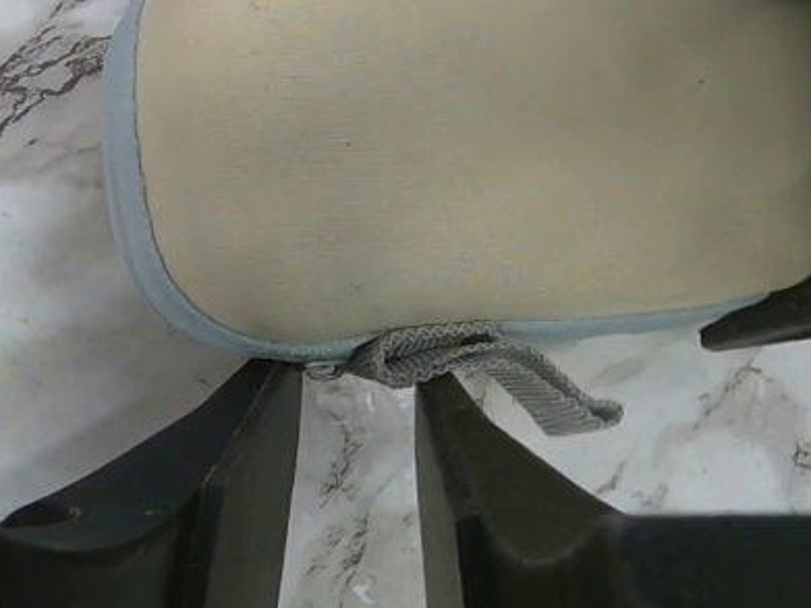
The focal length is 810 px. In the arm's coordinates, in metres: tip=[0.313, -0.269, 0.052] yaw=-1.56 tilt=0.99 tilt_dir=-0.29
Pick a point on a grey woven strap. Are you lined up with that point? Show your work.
Grey woven strap: at (405, 357)
Going straight down, the gripper lands at: (350, 377)
Offset right in the picture ≈ 0.002 m
Offset up in the picture ≈ 0.004 m
Picture right, in the arm's axes = (cos(yaw), sin(yaw)) = (cos(-1.56), sin(-1.56)) = (0.011, -1.000)
Picture up, in the arm's axes = (-sin(yaw), cos(yaw)) = (1.000, 0.011)
Move = offset right × picture right + offset up × picture up = 0.002 × (0.011, -1.000) + 0.004 × (1.000, 0.011) = (0.004, -0.002) m
Target = tip + move = (0.313, -0.269) + (0.004, -0.002) = (0.317, -0.271) m
Distance to move = √(0.004² + (-0.002)²) = 0.004 m
Lined up (within 0.02 m)? 0.004 < 0.02, so yes
